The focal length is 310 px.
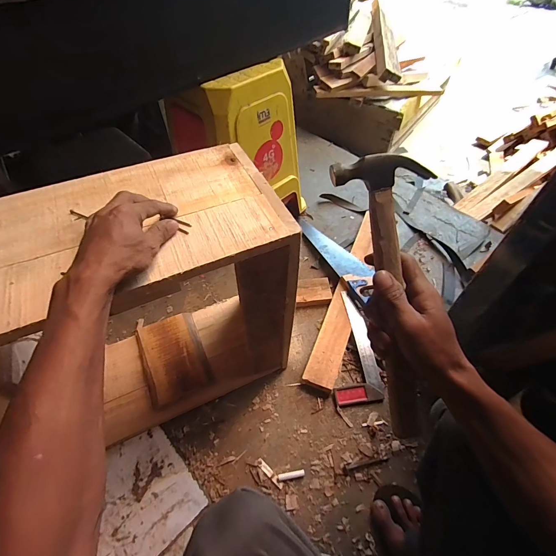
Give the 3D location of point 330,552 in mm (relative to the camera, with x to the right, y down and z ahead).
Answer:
(99, 516, 586)

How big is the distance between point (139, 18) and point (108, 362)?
72.8 centimetres

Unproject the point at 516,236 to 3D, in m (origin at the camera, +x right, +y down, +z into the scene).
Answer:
(0.357, -0.063, 0.462)

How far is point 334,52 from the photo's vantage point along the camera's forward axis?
1.236 meters

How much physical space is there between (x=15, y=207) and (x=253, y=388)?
58.3 cm

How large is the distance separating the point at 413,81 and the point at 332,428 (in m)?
1.555

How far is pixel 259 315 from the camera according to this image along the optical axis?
1.784ft

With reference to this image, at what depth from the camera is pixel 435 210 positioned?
1112 mm

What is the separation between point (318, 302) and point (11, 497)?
0.763 m

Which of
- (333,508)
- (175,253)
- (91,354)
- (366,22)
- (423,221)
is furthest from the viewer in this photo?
(366,22)

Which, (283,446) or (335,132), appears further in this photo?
(335,132)

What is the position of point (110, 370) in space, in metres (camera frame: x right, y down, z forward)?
(-0.406, 0.223, 0.755)

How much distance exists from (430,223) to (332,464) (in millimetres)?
815

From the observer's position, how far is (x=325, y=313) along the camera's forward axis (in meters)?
0.860

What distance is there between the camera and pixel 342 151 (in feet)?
4.218

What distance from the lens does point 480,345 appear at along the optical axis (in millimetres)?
767

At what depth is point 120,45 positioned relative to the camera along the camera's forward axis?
553 millimetres

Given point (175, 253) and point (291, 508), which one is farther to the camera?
point (291, 508)

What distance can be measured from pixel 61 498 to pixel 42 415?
58mm

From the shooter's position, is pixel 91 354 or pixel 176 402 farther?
pixel 176 402

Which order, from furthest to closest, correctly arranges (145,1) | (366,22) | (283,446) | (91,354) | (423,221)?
(366,22) > (423,221) > (283,446) > (145,1) > (91,354)

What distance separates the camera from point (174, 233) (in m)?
0.408

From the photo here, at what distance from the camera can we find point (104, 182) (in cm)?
47.0
